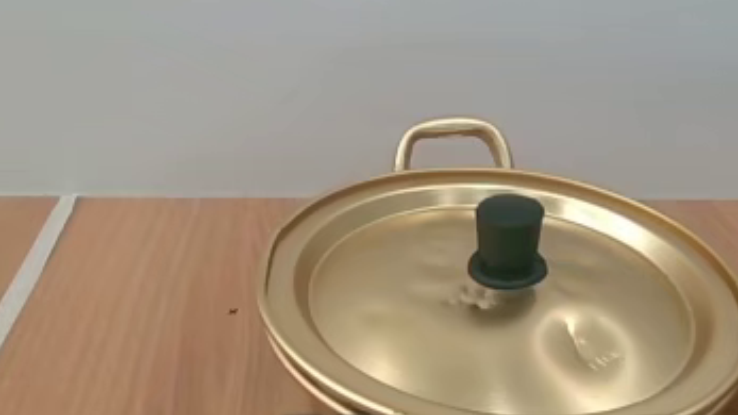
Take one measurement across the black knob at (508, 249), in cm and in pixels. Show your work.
Physical size ≈ 3.2 cm
Edge pixels: (508, 194), (508, 288)
Size in pixels = 288 − 194 = 94 px
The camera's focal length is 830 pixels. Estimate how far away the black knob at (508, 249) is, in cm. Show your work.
Distance = focal length × physical size / size in pixels = 830 × 3.2 / 94 = 28.3 cm
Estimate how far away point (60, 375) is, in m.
0.342
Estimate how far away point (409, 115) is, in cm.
46.7
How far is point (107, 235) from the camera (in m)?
0.440
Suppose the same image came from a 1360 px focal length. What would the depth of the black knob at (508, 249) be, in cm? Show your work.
Distance = focal length × physical size / size in pixels = 1360 × 3.2 / 94 = 46.3 cm
